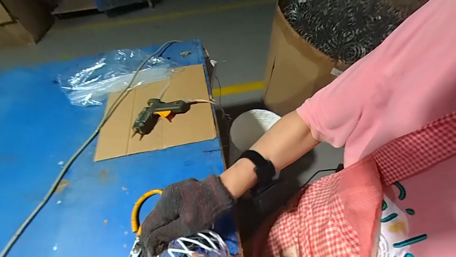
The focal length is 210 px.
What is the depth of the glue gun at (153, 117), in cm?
57.7
